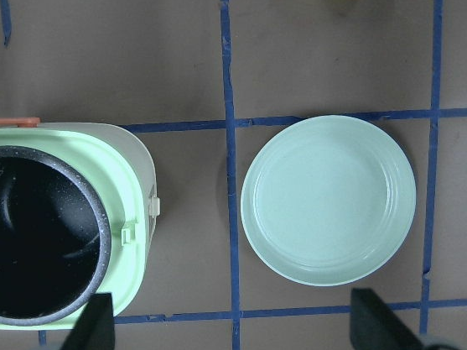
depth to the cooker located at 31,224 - 39.7cm.
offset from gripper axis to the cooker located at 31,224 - Left: 18.6cm, down: 3.2cm.
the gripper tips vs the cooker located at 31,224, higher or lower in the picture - Lower.
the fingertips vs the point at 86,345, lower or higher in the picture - Higher.
